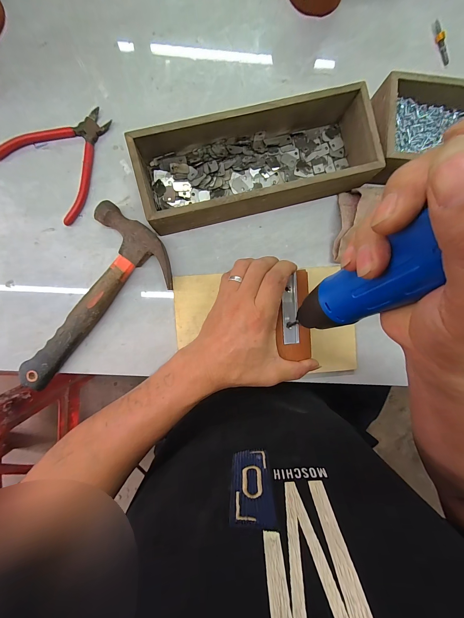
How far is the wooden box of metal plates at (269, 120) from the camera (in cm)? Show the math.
Edge pixels: (137, 186), (378, 130)
Real span across the line of sight ≈ 30.8 cm
Span in pixels = √((378 - 137)² + (186 - 130)²) = 247 px
Focal length ≈ 260 px
Depth = focal length × real span / span in pixels = 260 × 30.8 / 247 = 32.4 cm
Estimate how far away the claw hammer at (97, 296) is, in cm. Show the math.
Edge pixels: (119, 209), (32, 390)
Real span across the line of sight ≈ 25.6 cm
Span in pixels = √((119 - 32)² + (390 - 209)²) = 201 px
Depth = focal length × real span / span in pixels = 260 × 25.6 / 201 = 33.1 cm
